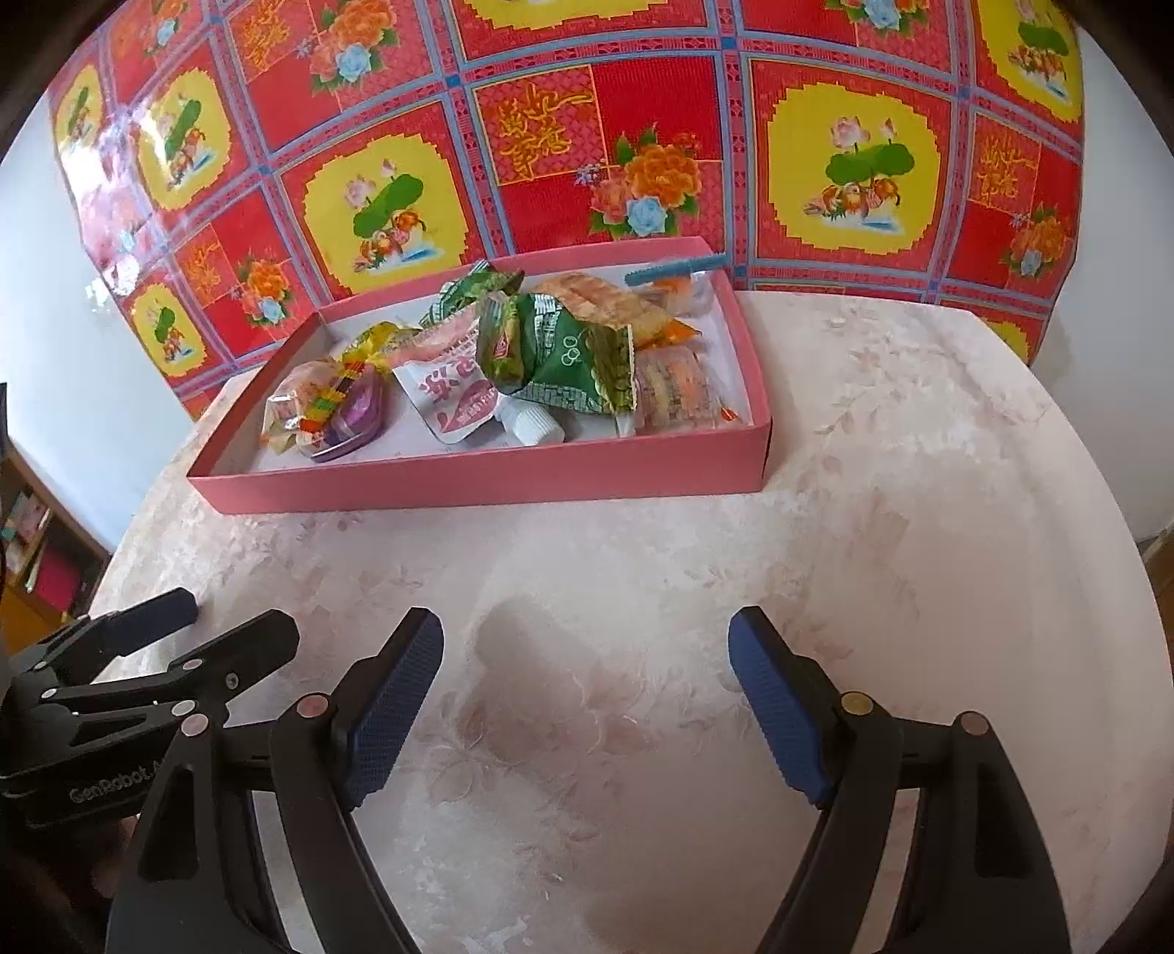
[request] Would the green snack packet at (483,279) need a longer hook than the glossy green pea packet at (536,352) to pull it in to the camera?
[reply] yes
[request] If the gripper traveled in a straight line from the camera to each object, which trip would be longer, the glossy green pea packet at (536,352) or the green snack packet at (483,279)?
[reply] the green snack packet
